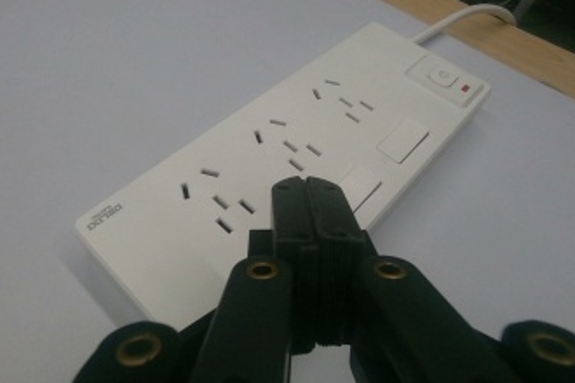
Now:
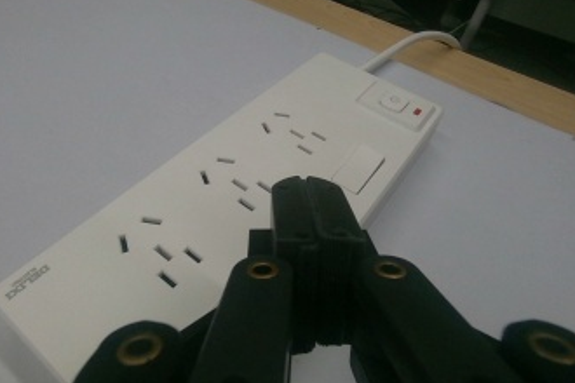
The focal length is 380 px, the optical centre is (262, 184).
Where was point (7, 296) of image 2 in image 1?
[88, 228]
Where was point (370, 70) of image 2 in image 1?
[420, 42]
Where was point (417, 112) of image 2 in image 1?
[465, 89]
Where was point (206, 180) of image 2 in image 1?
[259, 139]
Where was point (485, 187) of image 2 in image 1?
[524, 167]
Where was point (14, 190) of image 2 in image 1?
[82, 137]
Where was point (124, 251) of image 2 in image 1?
[186, 198]
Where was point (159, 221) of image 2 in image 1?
[216, 174]
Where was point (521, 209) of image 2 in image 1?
[558, 192]
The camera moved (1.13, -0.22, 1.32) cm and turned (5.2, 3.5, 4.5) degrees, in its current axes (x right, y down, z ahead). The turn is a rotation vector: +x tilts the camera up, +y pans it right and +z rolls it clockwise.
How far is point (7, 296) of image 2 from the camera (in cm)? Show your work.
In image 1: (88, 228)
Lens distortion: small
Corrected for the turn = (88, 228) rotated by (-5.2, -3.5, -4.5) degrees = (61, 281)
Disparity in x = 61 − 7 = 54 px
Pixels from centre = 61 − 262 = -201 px
Depth = (focal length × move right − pixels from centre × move ahead) / disparity = (380 × 1.13 − (-201) × 1.32) / 54 = (429.4 − (-265.32)) / 54 = 694.72 / 54 = 12.9 cm
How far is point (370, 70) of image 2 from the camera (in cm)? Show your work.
In image 1: (420, 42)
Lens distortion: small
Corrected for the turn = (420, 42) rotated by (-5.2, -3.5, -4.5) degrees = (380, 72)
Disparity in x = 380 − 370 = 10 px
Pixels from centre = 380 − 262 = 118 px
Depth = (focal length × move right − pixels from centre × move ahead) / disparity = (380 × 1.13 − 118 × 1.32) / 10 = (429.4 − 155.76) / 10 = 273.64 / 10 = 27.4 cm
